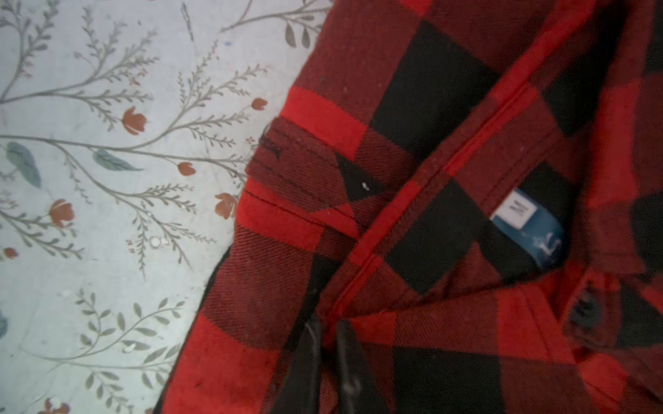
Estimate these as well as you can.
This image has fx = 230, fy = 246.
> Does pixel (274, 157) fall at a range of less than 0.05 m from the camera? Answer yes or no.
No.
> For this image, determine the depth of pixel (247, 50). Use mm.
Approximately 108 mm.
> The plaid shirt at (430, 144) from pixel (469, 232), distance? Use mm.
Approximately 35 mm.
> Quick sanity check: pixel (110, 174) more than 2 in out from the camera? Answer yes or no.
Yes.
